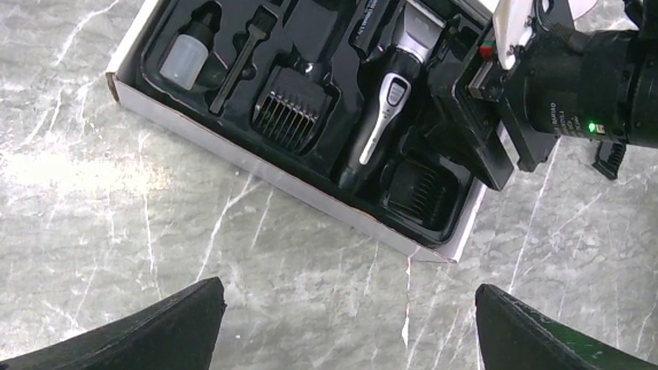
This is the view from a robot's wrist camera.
Fill the blank with left or right so the sentence is correct for the camera view: 'The gripper is not to the ___ of the small white bottle at 187,56.'
left
Which side of the image centre is crowded by the box at 126,64, left or right?
left
Where would the small white bottle at 187,56 land, top or bottom, once the image is given a quarter-turn clockwise?
top
